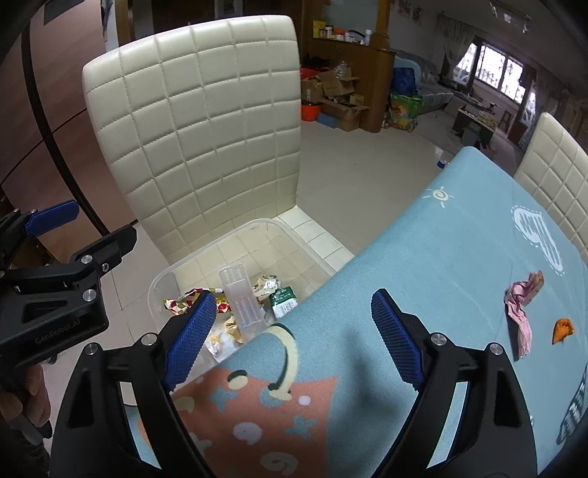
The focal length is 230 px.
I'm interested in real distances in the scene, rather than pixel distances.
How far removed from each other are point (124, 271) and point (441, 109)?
470.2 cm

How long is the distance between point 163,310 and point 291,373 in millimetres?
277

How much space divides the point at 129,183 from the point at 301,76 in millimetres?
2106

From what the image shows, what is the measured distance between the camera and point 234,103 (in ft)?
1.140

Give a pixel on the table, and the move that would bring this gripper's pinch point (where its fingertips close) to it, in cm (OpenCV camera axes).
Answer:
(423, 264), offset (11.5, -1.1, 4.9)

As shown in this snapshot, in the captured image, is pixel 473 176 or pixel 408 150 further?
pixel 408 150

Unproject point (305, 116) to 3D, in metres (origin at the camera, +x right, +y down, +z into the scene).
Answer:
(0.122, -1.193, 2.034)

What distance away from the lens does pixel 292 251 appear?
0.397 meters

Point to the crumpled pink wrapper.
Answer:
[521,313]

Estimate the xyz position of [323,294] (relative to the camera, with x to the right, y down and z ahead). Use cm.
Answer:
(2.3, 4.4, 16.9)

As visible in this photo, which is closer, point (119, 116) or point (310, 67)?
point (119, 116)

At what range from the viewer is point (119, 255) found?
103 mm

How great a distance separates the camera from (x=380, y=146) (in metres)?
1.803

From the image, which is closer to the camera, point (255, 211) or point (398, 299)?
point (398, 299)

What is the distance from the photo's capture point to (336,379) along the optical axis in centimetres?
12.3

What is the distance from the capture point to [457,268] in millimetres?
175

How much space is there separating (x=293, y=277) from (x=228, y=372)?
1.095 feet

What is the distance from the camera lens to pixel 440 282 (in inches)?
6.55

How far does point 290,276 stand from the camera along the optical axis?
1.526 ft
